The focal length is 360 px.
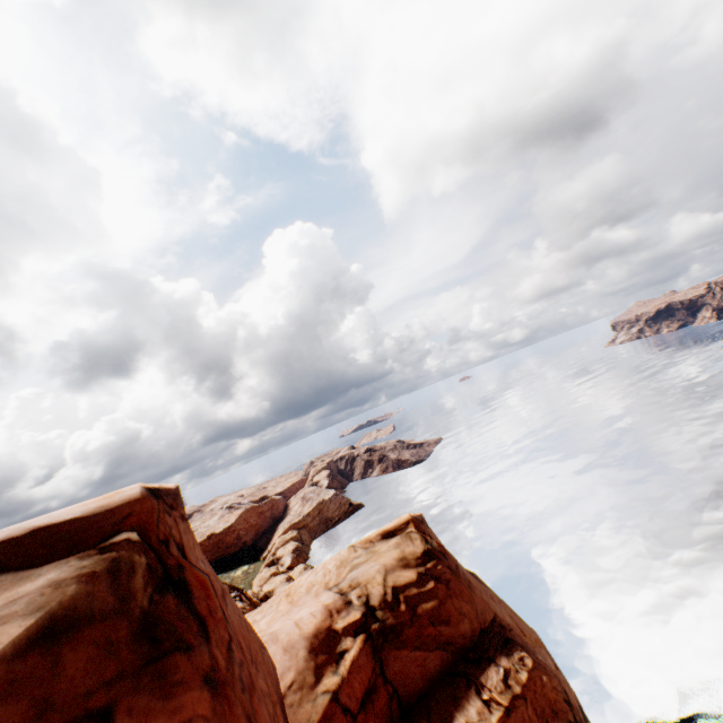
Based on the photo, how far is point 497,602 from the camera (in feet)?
81.2

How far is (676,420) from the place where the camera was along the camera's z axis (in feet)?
228

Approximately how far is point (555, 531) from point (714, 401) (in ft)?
162

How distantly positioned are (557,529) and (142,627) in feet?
193

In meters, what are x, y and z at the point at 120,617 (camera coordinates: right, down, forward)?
(-3.22, 3.41, 4.82)

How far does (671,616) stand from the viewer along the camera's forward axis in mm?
31469

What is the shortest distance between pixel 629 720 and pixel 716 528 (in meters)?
25.2

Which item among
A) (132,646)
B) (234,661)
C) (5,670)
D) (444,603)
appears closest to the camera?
(5,670)

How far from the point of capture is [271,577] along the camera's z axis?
6725 cm

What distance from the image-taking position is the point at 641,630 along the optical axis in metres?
31.3

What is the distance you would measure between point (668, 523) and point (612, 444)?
101ft

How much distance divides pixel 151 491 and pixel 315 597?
14.2m

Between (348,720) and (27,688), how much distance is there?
13.2 metres

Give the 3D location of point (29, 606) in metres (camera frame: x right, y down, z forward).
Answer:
(-4.15, 3.06, 4.53)

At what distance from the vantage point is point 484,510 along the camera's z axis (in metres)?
65.7

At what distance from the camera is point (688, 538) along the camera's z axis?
39406 mm

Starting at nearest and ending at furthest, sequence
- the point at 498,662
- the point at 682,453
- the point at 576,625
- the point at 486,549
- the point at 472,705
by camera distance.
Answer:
the point at 472,705
the point at 498,662
the point at 576,625
the point at 486,549
the point at 682,453

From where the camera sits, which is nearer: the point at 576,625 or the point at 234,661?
the point at 234,661

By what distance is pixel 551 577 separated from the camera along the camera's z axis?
42.0m

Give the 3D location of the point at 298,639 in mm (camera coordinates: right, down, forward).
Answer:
(-2627, 11669, 15148)

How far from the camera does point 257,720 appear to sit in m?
5.44

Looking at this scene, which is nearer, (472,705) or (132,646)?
(132,646)

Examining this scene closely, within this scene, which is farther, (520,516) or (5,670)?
(520,516)
